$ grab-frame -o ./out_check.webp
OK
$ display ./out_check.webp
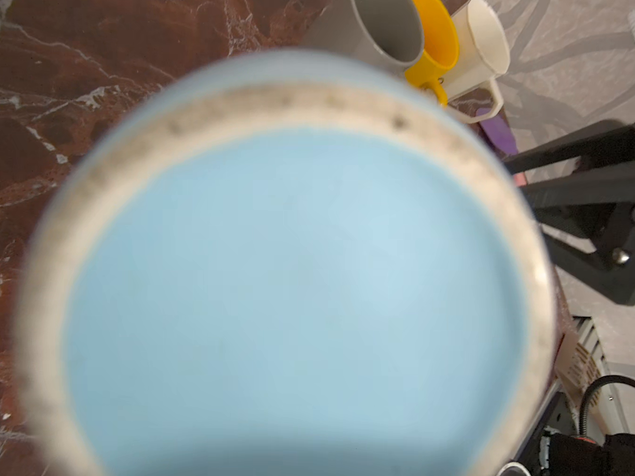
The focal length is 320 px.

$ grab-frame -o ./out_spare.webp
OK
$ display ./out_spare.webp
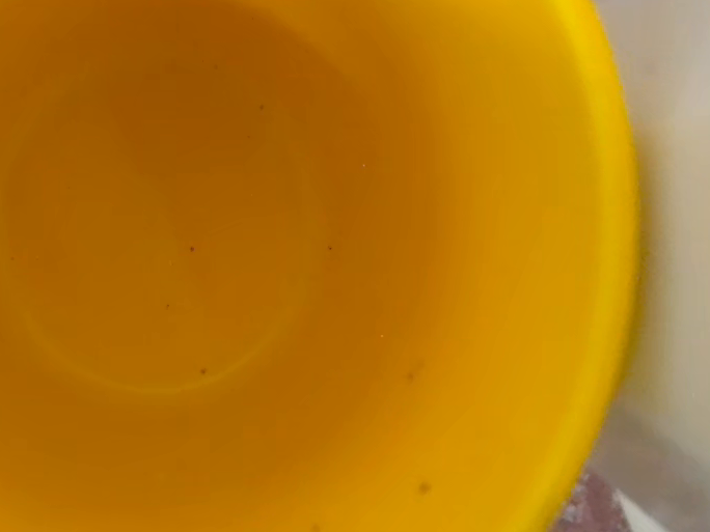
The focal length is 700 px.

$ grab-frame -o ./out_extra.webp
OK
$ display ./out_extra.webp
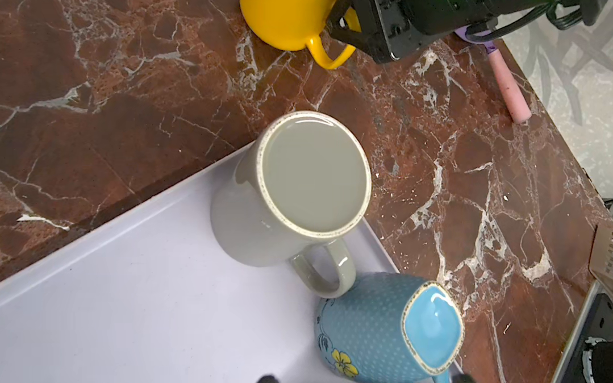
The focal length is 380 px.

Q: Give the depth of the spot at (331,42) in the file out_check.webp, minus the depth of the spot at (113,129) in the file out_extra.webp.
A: -6.7 cm.
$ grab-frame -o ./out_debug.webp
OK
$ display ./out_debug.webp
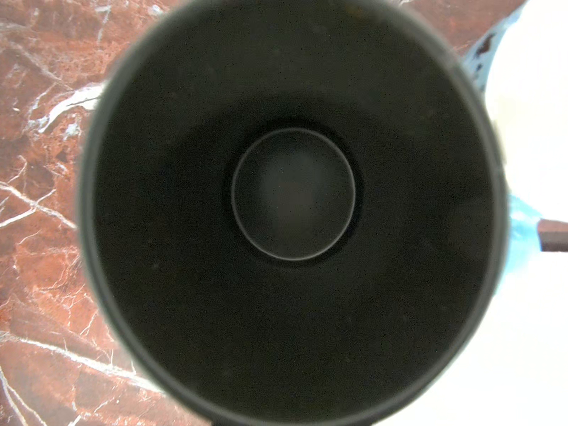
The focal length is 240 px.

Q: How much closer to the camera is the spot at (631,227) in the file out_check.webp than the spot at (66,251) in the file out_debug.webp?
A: 6.2 cm.
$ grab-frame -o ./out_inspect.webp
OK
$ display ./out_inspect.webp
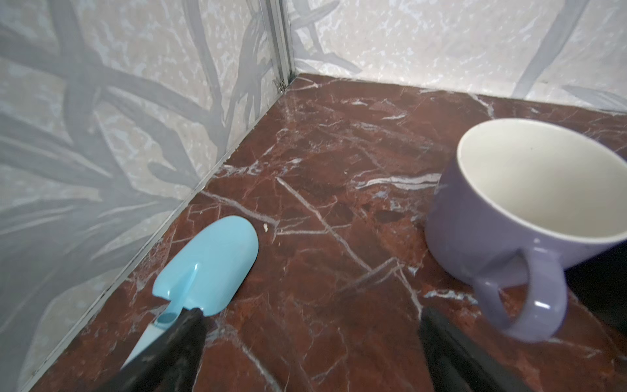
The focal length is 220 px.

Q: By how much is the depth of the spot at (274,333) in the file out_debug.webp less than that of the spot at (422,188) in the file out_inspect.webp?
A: 15.4 cm.
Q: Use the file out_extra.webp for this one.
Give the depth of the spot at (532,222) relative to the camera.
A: 47.3 cm.
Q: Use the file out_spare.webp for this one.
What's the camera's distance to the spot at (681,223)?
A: 6.6 cm.
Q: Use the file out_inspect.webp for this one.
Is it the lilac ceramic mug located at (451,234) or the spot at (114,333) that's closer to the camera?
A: The lilac ceramic mug located at (451,234).
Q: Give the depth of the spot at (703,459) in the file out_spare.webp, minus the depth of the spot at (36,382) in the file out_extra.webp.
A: -18.7 cm.
